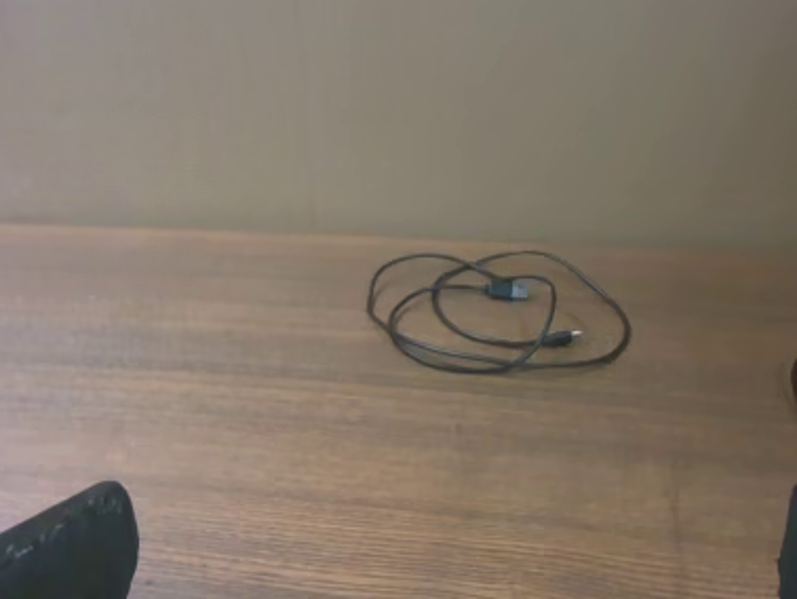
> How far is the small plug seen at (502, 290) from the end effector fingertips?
approximately 45 cm
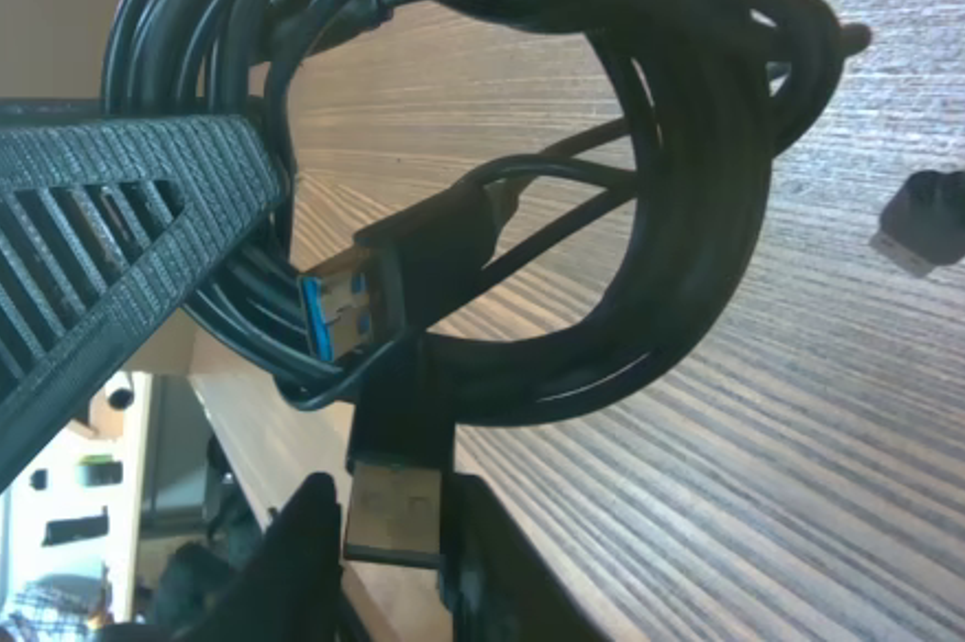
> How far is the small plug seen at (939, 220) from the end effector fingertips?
approximately 13 cm
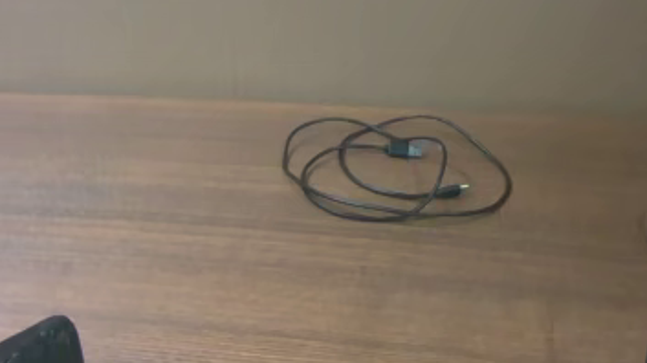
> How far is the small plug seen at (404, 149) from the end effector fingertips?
approximately 45 cm
